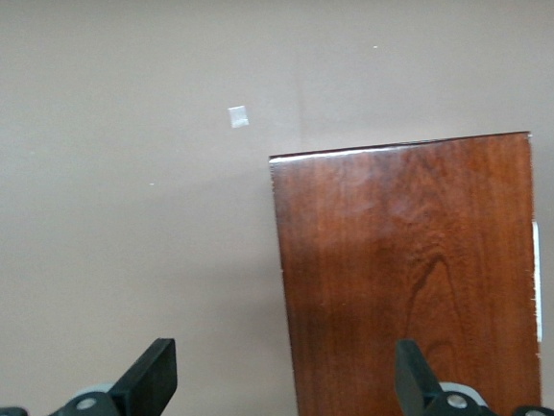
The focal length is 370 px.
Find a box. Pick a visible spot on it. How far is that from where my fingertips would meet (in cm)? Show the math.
Where the fingertips would meet: pixel (286, 352), depth ≈ 16.4 cm
Box: pixel (404, 266), depth ≈ 36.5 cm
Forward = object depth − fingertip depth = 36.5 − 16.4 = 20.1 cm
Right of the fingertips ≈ 10.3 cm
Down from the fingertips ≈ -0.8 cm
Straight-line distance = √(forward² + right² + down²) = √(20.1² + 10.3² + (-0.8)²) = 22.6 cm
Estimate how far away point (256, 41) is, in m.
0.540
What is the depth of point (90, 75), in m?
0.537
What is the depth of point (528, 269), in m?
0.369
